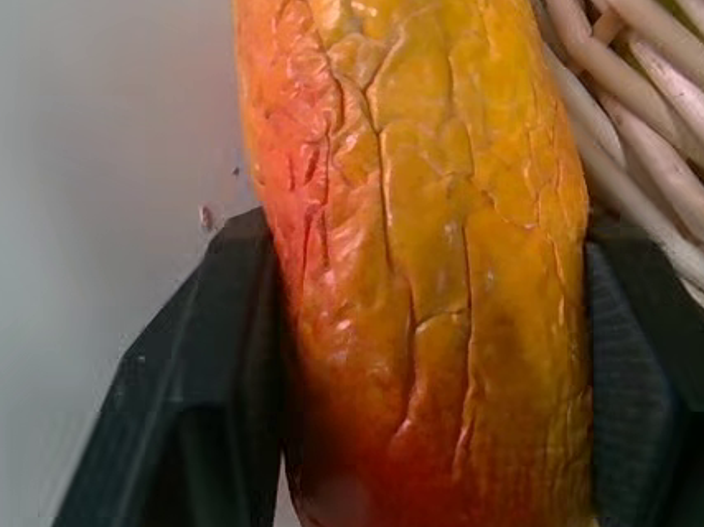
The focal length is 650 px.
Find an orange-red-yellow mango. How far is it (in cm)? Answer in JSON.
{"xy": [416, 170], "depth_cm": 6.8}
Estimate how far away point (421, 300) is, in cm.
6.6
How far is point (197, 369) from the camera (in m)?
0.060
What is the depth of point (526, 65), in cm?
7.9
